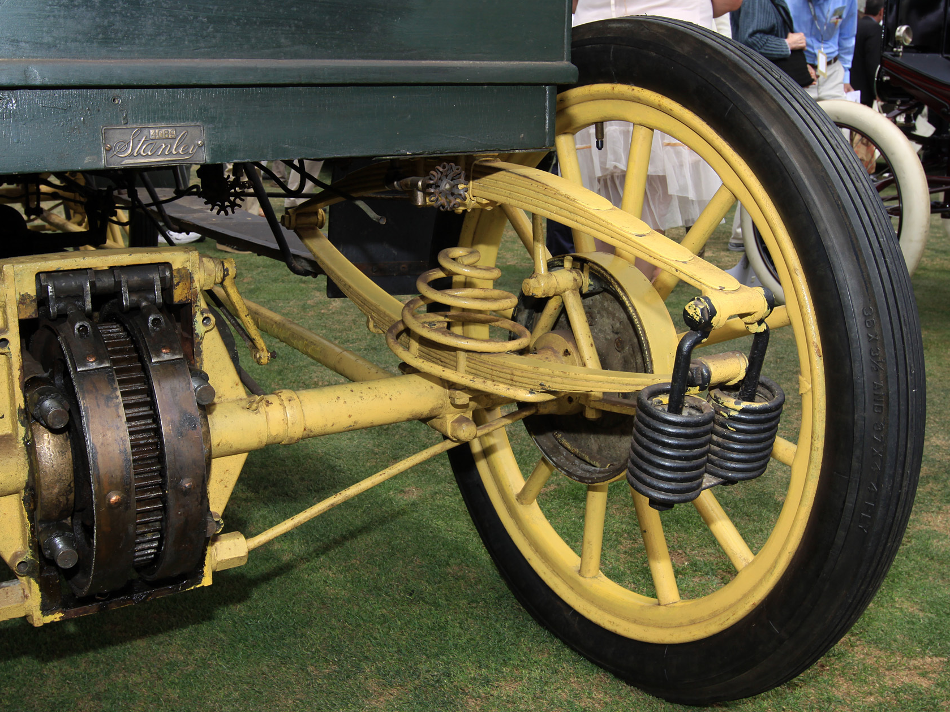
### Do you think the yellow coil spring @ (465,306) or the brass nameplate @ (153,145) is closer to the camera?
brass nameplate

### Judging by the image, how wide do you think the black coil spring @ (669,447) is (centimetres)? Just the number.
8.8

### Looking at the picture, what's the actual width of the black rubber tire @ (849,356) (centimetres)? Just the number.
73.1

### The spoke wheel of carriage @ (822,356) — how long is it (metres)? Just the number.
0.815

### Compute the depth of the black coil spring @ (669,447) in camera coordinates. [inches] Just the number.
61.1

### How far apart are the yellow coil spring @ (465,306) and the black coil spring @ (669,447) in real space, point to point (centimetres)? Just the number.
41.6

